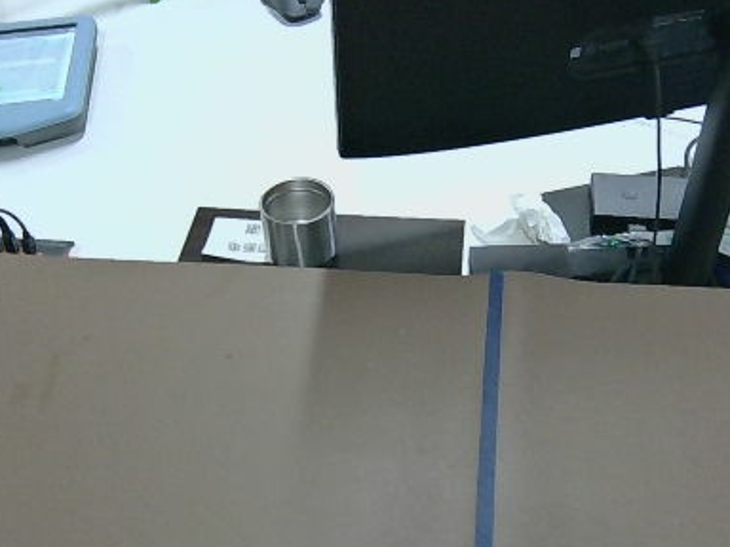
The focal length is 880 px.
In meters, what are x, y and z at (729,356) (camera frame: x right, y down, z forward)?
(0.237, 0.054, 0.563)

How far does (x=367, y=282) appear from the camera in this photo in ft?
2.020

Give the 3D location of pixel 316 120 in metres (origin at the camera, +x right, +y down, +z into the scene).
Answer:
(-0.048, -0.153, 0.898)

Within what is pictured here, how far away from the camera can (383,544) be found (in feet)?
1.578

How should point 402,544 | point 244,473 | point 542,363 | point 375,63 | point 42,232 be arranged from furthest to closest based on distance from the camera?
point 42,232 > point 375,63 > point 542,363 > point 244,473 > point 402,544

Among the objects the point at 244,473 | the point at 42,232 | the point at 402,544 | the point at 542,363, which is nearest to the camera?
the point at 402,544

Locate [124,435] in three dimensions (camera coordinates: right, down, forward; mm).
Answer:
(-146, 99, 535)

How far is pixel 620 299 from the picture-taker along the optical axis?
599mm

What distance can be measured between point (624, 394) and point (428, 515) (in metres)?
0.151

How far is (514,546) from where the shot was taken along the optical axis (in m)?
0.478

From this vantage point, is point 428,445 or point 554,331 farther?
point 554,331

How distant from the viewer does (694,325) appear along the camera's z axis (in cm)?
58.1

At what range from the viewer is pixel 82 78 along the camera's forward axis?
0.920 meters

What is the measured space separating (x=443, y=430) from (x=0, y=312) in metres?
0.312

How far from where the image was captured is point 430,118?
665 mm

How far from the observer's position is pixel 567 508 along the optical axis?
0.493m

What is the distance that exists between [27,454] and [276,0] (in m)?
0.663

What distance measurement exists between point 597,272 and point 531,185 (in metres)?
0.134

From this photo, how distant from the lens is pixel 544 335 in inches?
22.79

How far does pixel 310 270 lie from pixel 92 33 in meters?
0.504

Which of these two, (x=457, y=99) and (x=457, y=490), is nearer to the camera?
(x=457, y=490)

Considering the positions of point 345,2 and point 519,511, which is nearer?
point 519,511

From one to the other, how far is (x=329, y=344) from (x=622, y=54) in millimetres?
311
